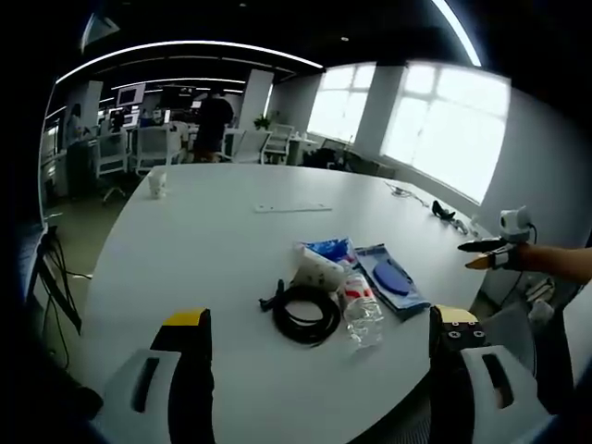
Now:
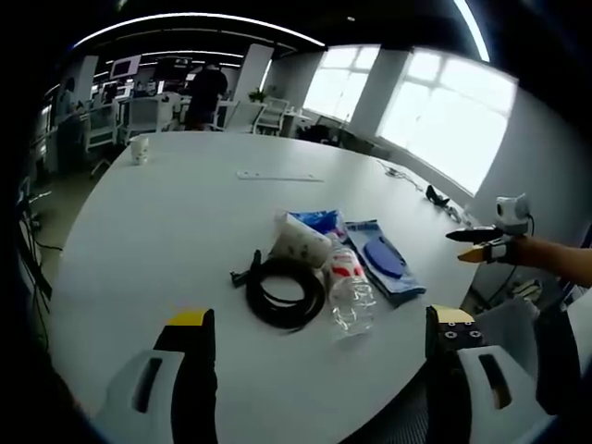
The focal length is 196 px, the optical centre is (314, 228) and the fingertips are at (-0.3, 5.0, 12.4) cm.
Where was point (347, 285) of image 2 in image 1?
[358, 305]
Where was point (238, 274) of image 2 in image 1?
[265, 300]
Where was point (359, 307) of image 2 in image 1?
[369, 323]
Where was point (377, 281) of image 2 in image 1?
[386, 299]
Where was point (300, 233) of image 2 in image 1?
[316, 264]
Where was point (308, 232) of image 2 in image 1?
[323, 262]
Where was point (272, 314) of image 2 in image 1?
[296, 333]
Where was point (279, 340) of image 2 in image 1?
[301, 355]
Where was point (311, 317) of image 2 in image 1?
[329, 333]
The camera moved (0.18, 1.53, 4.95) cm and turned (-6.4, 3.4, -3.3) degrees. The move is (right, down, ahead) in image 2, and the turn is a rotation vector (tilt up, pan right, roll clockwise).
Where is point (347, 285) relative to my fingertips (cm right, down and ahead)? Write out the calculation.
In image 1: (358, 305)
Lens distortion: small
Without the rotation = (358, 305) rotated by (6.4, -3.4, 3.3) degrees = (341, 282)
Parallax in x = 341 − 347 = -6 px, too small to triangulate
Depth by eye ≈ 24.9 cm
Right of the camera ≈ 4.3 cm
Down from the camera ≈ 7.6 cm
From the fingertips = (right, down, depth) − fingertips = (4.3, 7.6, 24.9) − (-0.3, 5.0, 12.4) = (4.6, 2.6, 12.5) cm
Between the fingers? no
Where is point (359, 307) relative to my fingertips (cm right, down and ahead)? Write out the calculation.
In image 1: (369, 323)
Lens distortion: too large to triangulate
Depth by eye ≈ 22.5 cm
Right of the camera ≈ 5.6 cm
Down from the camera ≈ 9.9 cm
From the fingertips = (right, down, depth) − fingertips = (5.6, 9.9, 22.5) − (-0.3, 5.0, 12.4) = (5.9, 4.9, 10.1) cm
Between the fingers? no
